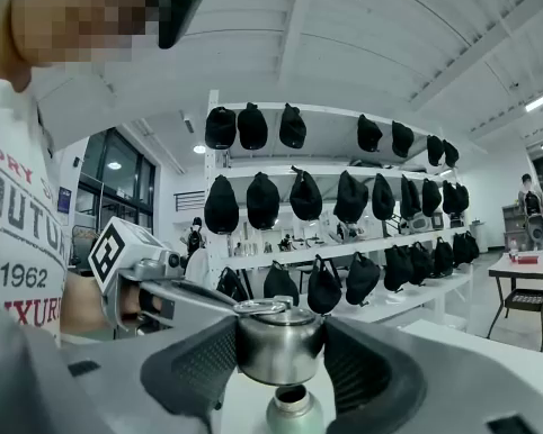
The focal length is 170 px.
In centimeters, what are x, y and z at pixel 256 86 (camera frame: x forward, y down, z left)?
(170.9, -149.8, 19.1)

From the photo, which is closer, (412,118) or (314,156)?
(314,156)

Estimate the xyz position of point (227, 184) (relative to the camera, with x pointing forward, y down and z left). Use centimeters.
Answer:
(69.3, -13.3, 18.3)

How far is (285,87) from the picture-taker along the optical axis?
1758mm

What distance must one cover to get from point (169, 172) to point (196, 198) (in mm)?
1382

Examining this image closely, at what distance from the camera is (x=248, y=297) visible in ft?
2.206

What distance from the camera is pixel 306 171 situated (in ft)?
2.646

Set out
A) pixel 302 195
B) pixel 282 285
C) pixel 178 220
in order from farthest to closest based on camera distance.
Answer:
pixel 178 220 → pixel 302 195 → pixel 282 285

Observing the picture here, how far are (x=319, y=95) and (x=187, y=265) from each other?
2.392 metres

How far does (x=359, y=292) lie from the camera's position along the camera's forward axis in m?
0.666

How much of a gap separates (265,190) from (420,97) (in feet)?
8.935

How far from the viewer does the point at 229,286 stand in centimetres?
65.0

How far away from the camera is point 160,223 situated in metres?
4.927

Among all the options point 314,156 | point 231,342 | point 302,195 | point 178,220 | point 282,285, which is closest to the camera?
point 231,342

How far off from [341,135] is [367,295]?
3.545ft

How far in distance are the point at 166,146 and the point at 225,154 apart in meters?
4.832

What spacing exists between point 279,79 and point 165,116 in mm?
3764

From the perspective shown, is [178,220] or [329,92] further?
[178,220]

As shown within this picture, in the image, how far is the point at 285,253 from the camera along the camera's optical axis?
2.403 ft

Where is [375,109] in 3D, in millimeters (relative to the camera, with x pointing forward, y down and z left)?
(2043, -1617, -1488)

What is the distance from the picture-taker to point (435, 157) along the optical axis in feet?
3.164

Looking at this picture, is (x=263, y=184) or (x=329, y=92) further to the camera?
(x=329, y=92)

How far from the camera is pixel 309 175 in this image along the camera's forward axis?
0.790m
